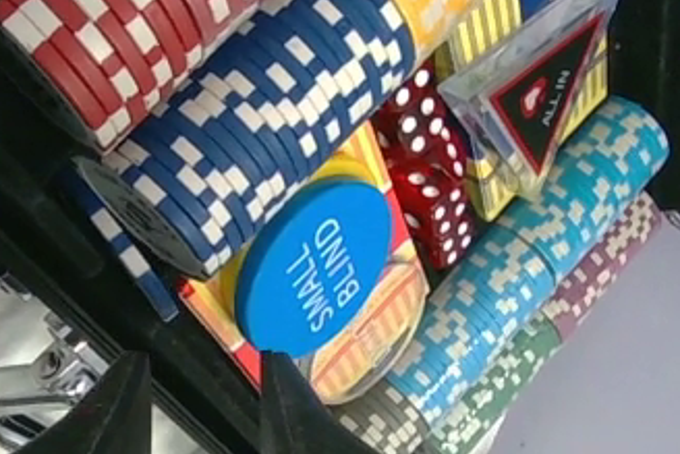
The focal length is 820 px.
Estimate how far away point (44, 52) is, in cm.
11.8
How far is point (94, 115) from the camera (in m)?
0.126
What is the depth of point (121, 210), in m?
0.169
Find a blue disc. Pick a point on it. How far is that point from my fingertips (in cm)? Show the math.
Where the fingertips would meet: pixel (206, 371), depth ~ 14.9 cm
Blue disc: pixel (314, 264), depth ~ 19.8 cm
Ahead = object depth - fingertip depth = 19.8 - 14.9 = 4.9 cm
Right of the fingertips ~ 2.4 cm
Down from the fingertips ~ -1.9 cm
Total distance = sqrt(ahead**2 + right**2 + down**2) = sqrt(4.9**2 + 2.4**2 + (-1.9)**2) = 5.8 cm
